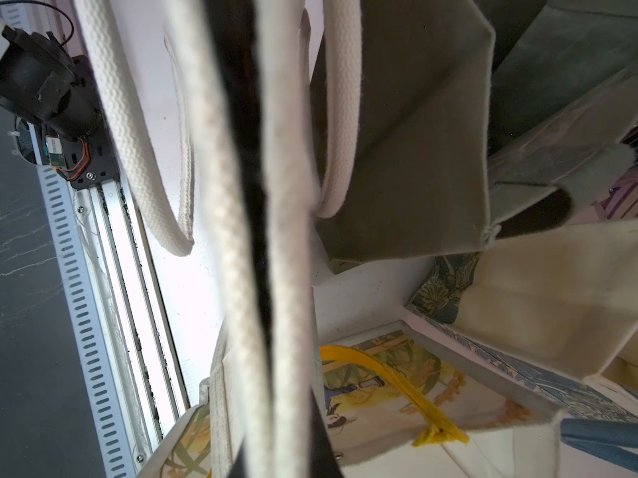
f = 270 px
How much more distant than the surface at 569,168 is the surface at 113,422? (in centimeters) Something like 20.5 centimetres.
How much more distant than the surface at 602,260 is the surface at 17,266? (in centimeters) Something like 12.7 centimetres.
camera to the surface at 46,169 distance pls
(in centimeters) About 37.2 centimetres from the camera.
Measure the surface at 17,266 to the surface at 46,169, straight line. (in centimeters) Roughly 14.5 centimetres.
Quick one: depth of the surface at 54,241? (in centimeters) Estimated at 36.5 centimetres.
